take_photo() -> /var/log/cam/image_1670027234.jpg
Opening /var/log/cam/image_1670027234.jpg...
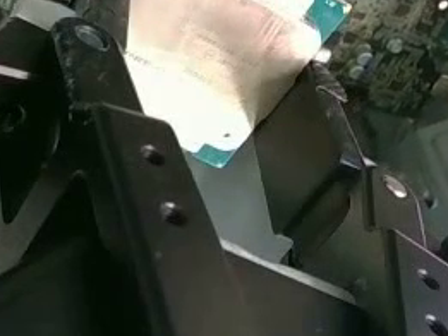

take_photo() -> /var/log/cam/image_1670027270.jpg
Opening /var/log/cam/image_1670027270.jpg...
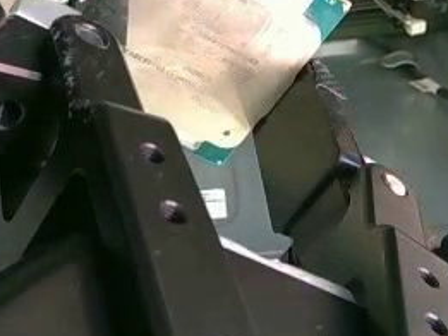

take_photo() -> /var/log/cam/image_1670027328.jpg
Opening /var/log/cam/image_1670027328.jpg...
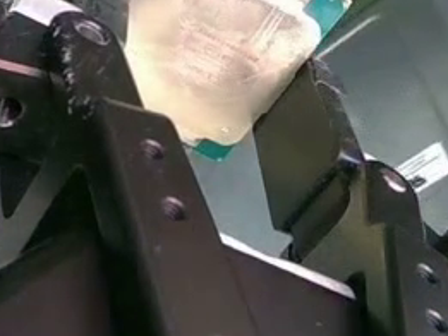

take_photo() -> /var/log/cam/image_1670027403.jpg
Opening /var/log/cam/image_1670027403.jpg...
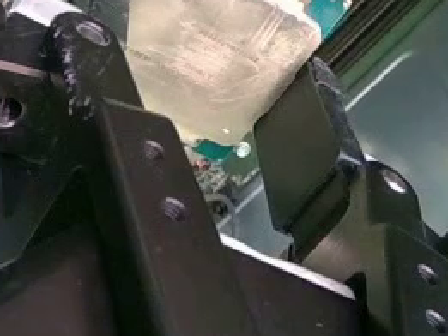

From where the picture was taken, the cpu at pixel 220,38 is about 143mm away.
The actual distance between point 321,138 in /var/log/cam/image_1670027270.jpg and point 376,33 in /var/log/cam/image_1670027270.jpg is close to 236mm.
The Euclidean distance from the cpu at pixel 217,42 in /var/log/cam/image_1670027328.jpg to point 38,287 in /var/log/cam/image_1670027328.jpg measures 85mm.
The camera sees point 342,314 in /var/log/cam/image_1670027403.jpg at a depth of 93mm.
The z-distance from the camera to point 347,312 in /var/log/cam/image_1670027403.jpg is 94mm.
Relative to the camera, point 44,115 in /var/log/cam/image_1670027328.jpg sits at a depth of 106mm.
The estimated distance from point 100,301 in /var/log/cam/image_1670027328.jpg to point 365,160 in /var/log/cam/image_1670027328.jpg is 70mm.
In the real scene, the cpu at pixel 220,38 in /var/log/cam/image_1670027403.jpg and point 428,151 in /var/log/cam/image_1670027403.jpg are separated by 140mm, point to point.
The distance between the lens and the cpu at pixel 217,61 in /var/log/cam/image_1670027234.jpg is 140mm.
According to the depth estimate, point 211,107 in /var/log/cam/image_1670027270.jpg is 154mm from the camera.
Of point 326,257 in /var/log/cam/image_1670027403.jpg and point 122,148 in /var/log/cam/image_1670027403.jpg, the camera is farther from point 326,257 in /var/log/cam/image_1670027403.jpg.
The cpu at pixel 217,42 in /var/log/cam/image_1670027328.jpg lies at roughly 143mm from the camera.
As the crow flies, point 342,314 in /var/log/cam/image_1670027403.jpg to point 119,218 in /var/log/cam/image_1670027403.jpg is 34mm.
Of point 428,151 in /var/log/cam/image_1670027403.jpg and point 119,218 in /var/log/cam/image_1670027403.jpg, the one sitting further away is point 428,151 in /var/log/cam/image_1670027403.jpg.
